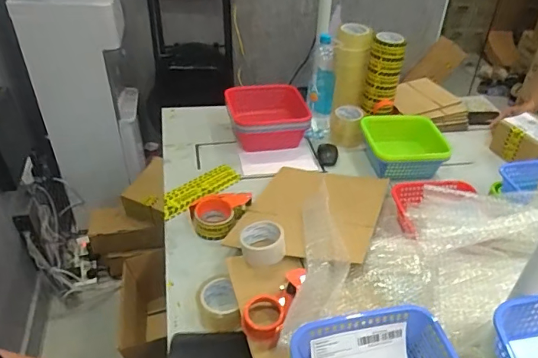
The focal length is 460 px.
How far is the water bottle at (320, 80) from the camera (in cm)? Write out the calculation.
Edge pixels: (327, 33), (315, 140)
Real span ≈ 32.3 cm
Apparent span = √((327 − 315)² + (140 − 33)²) = 108 px
Distance = focal length × real span ÷ apparent span = 460 × 32.3 ÷ 108 = 137.6 cm
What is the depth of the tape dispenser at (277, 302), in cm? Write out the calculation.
Edge pixels: (302, 267), (267, 346)
Real span ≈ 15.7 cm
Apparent span = √((302 − 267)² + (346 − 267)²) = 86 px
Distance = focal length × real span ÷ apparent span = 460 × 15.7 ÷ 86 = 84.0 cm
